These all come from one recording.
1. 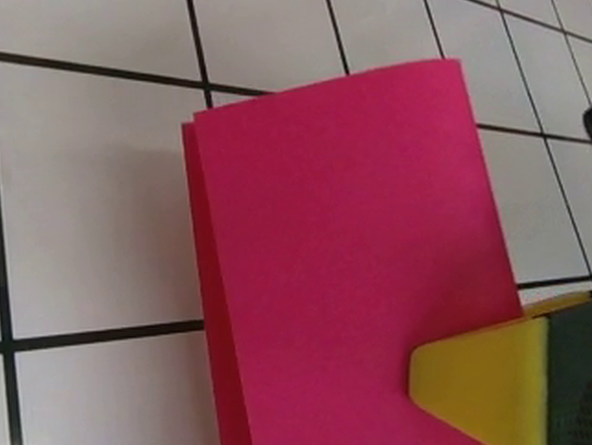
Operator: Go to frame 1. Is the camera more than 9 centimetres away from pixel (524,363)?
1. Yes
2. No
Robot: 1
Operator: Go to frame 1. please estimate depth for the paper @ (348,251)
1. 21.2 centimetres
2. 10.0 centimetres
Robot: 1
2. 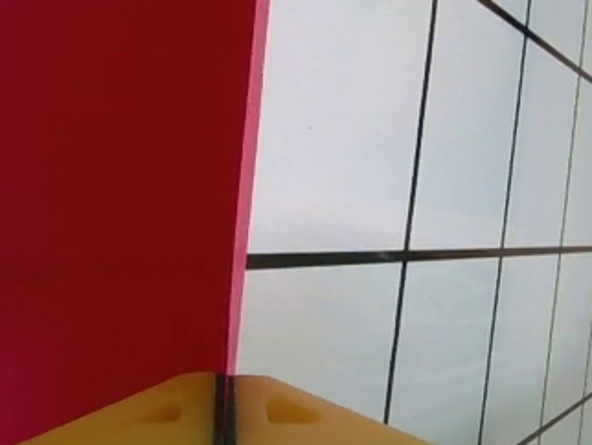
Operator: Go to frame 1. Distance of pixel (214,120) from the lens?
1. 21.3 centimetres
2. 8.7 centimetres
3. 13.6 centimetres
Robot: 1
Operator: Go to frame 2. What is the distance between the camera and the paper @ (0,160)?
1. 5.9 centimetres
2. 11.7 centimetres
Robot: 2
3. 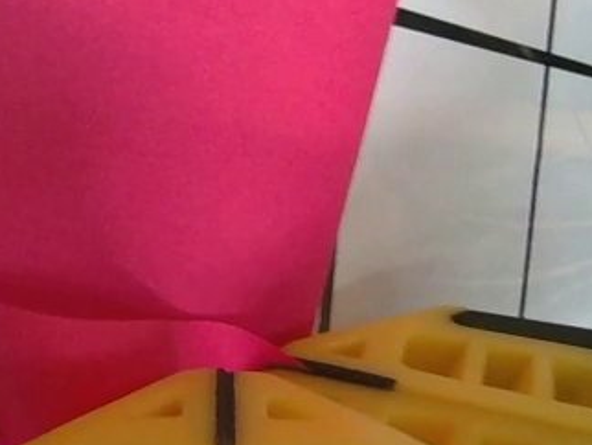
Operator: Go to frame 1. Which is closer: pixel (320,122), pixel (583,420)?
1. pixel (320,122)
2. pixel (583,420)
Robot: 2
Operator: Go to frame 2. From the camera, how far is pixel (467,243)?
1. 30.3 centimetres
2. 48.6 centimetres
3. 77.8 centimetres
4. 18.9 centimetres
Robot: 1
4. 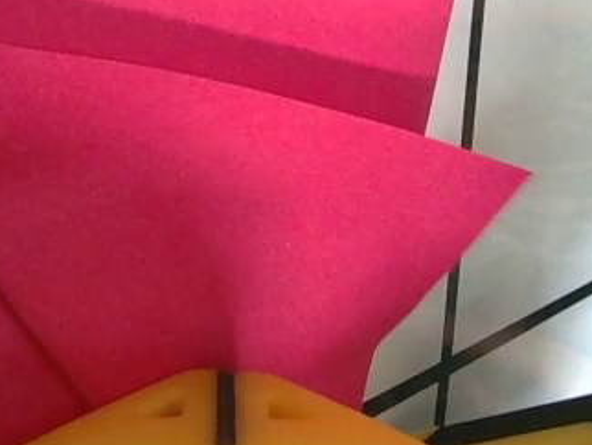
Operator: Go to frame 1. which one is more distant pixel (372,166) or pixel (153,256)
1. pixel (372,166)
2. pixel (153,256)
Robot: 2
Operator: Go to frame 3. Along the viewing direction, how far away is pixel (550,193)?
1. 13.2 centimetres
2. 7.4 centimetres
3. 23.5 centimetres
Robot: 3
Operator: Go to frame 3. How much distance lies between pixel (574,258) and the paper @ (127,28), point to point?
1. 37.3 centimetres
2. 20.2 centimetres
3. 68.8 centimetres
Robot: 2
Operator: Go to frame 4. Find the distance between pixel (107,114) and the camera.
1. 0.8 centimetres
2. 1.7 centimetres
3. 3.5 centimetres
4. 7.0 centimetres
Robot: 4
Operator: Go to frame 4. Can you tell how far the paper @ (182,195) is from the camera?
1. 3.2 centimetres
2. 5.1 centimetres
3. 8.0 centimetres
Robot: 3
